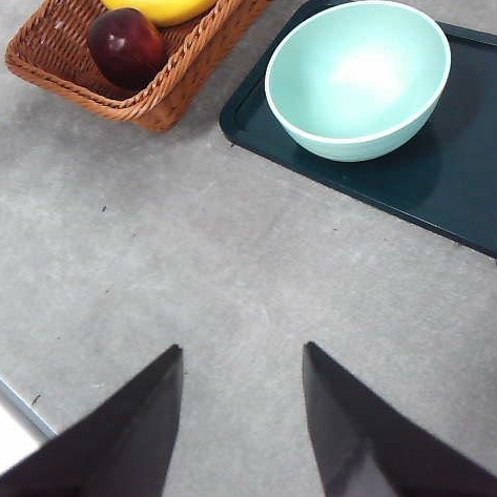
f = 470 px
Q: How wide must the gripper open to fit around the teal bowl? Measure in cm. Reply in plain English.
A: The breadth of the teal bowl is about 12.0 cm.
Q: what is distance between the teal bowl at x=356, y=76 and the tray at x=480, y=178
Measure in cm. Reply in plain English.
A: The teal bowl at x=356, y=76 and the tray at x=480, y=178 sit about 12.2 cm from each other.
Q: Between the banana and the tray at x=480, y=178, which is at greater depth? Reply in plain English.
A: Seen from the camera, of the banana and the tray at x=480, y=178 the further one is the banana.
